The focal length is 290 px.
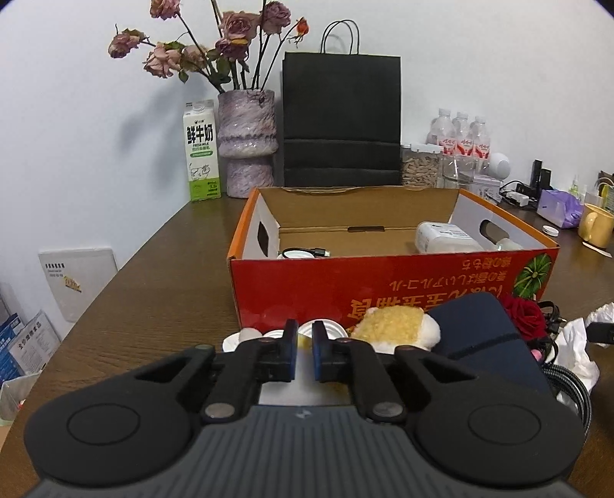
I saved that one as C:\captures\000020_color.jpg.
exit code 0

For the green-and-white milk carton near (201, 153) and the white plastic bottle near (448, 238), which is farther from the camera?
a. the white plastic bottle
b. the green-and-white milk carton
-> b. the green-and-white milk carton
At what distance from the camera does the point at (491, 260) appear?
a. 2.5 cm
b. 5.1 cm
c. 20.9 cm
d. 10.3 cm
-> c. 20.9 cm
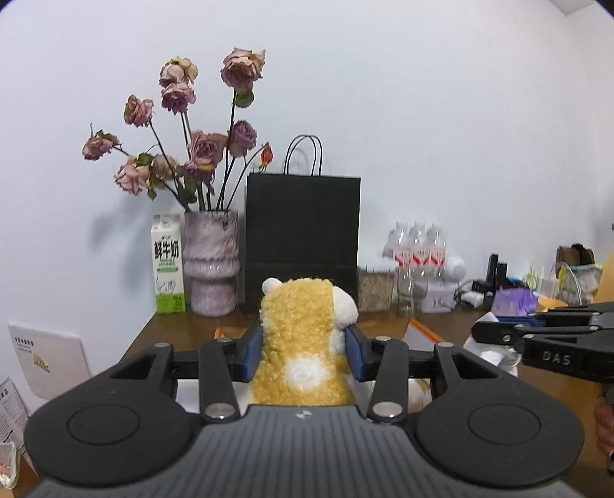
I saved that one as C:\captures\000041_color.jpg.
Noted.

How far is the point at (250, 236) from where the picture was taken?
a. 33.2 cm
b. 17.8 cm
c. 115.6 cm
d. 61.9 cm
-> d. 61.9 cm
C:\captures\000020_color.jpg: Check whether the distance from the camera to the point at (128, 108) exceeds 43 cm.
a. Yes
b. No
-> a. Yes
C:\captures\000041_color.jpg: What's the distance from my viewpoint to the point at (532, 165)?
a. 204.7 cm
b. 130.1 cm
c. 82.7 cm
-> c. 82.7 cm
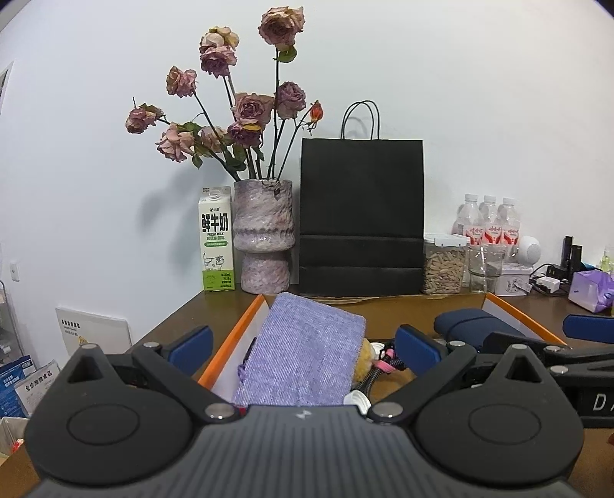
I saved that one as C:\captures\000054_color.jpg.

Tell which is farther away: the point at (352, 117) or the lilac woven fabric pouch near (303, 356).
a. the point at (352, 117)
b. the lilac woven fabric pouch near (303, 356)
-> a. the point at (352, 117)
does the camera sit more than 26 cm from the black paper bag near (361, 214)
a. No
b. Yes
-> b. Yes
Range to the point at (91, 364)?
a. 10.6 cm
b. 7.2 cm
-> b. 7.2 cm
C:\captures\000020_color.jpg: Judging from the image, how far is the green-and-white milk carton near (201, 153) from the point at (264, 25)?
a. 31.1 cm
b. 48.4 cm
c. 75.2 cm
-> a. 31.1 cm
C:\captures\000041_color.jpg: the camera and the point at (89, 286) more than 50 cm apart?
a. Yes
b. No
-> a. Yes
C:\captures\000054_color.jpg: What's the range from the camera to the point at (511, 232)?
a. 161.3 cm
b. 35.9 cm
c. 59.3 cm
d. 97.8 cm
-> c. 59.3 cm
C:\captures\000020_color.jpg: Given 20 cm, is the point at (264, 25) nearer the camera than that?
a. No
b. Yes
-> a. No
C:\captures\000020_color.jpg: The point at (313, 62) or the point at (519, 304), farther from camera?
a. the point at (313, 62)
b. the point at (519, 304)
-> a. the point at (313, 62)
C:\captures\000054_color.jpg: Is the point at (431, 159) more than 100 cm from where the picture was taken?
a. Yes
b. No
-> b. No
